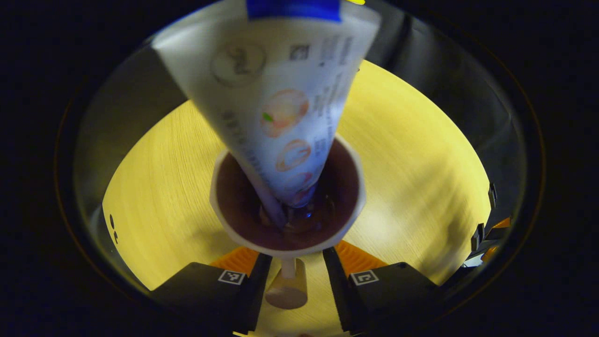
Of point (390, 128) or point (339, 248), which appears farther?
point (390, 128)

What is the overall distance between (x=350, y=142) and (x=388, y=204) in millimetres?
105

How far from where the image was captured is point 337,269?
0.075m

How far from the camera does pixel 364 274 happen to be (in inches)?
2.37

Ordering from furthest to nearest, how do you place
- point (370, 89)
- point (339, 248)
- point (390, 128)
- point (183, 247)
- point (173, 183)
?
1. point (370, 89)
2. point (390, 128)
3. point (173, 183)
4. point (183, 247)
5. point (339, 248)

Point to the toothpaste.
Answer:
(280, 103)

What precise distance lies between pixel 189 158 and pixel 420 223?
0.355m

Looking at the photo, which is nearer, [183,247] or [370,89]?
[183,247]

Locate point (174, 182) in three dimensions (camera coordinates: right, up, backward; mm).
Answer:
(-184, -19, -165)

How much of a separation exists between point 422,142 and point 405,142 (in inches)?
1.95

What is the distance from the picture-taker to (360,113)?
20.7 centimetres

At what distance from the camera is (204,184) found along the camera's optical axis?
6.59 inches

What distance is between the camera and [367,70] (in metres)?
0.262

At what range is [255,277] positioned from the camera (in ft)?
0.211

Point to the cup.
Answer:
(224, 220)

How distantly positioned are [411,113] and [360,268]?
1.026 ft

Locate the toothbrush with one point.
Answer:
[273,209]

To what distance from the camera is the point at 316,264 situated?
139 mm

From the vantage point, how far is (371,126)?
199 mm

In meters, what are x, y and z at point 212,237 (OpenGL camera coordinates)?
(-0.108, -0.093, -0.146)
